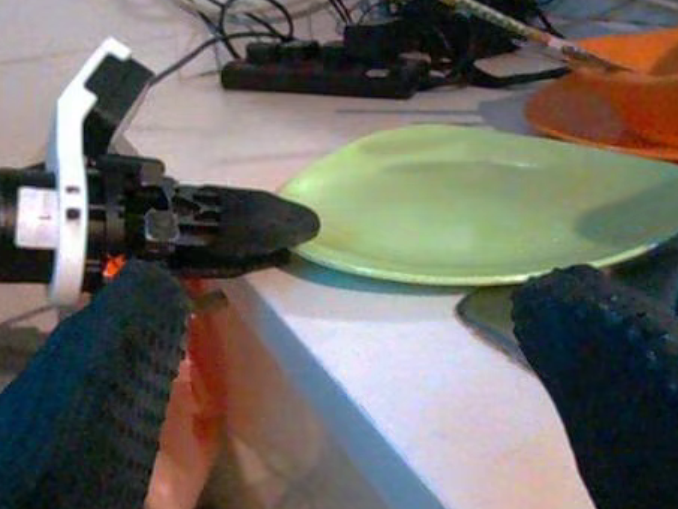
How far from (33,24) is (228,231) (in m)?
0.578

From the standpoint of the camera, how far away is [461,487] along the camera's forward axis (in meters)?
0.185

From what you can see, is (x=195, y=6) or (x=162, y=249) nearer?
(x=162, y=249)

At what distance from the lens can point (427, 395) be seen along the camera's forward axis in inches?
8.82

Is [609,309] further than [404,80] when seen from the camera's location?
No

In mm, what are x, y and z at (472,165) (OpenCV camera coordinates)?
(90, -61, 408)

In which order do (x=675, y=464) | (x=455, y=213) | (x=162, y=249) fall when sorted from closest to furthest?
1. (x=675, y=464)
2. (x=162, y=249)
3. (x=455, y=213)

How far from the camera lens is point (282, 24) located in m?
0.809

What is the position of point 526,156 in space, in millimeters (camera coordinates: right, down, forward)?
(124, -65, 399)

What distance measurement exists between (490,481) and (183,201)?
0.181 meters

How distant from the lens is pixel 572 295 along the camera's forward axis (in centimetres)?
8.9

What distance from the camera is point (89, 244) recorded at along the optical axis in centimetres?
25.3

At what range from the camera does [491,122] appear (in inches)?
19.92

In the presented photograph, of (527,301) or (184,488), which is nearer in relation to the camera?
(527,301)

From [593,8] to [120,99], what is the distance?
59.5 centimetres

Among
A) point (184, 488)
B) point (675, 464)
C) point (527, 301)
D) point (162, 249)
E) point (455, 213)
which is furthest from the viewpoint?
point (184, 488)

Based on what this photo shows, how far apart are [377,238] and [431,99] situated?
0.311 meters

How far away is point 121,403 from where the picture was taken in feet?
0.236

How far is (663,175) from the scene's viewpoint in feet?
1.106

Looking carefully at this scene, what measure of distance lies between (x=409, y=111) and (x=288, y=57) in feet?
0.620

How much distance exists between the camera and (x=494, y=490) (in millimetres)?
183

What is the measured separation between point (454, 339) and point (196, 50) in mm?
653

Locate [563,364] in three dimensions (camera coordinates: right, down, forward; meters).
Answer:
(0.033, 0.016, 0.089)
